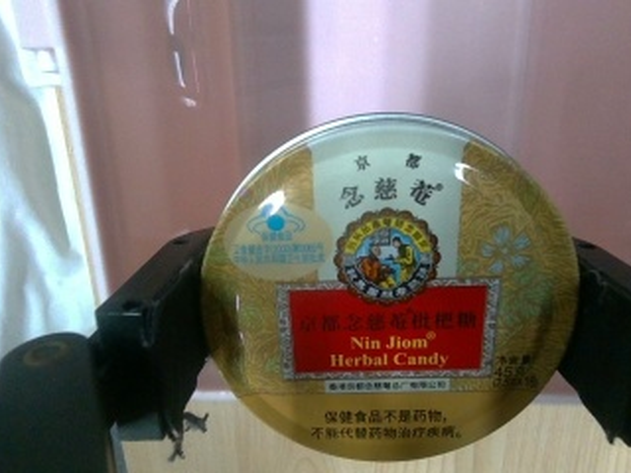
At which pixel can you see the box, and how far away, in inches?
(389, 294), 3.0 inches
Can you tell how far the surface at (401, 121) is from the camera (inches)?
2.8 inches
